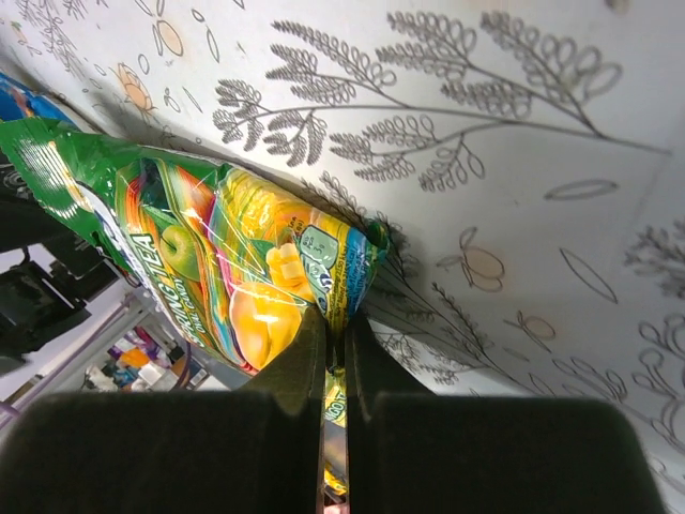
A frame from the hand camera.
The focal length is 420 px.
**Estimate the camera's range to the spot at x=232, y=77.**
approximately 10.5 cm

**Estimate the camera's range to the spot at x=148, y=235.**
approximately 14.9 cm

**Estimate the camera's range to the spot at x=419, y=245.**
approximately 10.3 cm

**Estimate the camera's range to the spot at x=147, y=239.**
approximately 15.0 cm

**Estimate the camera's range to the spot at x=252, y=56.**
approximately 9.4 cm

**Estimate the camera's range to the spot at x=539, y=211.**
approximately 7.3 cm

